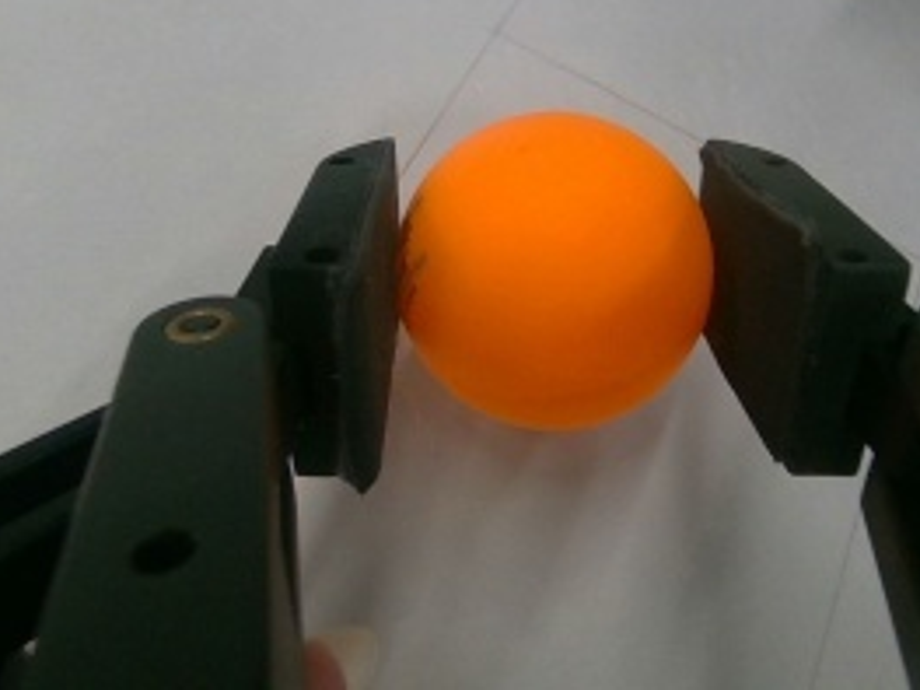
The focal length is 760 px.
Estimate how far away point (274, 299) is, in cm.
7.1
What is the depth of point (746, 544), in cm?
11.7
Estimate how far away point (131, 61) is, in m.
0.130
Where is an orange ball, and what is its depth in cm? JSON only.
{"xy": [554, 271], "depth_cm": 7.4}
